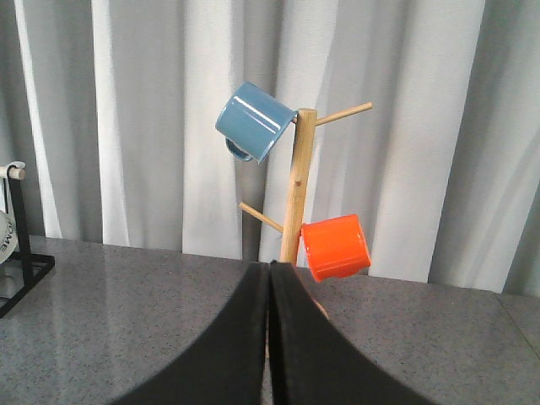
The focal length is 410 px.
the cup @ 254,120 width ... 6.8 cm.
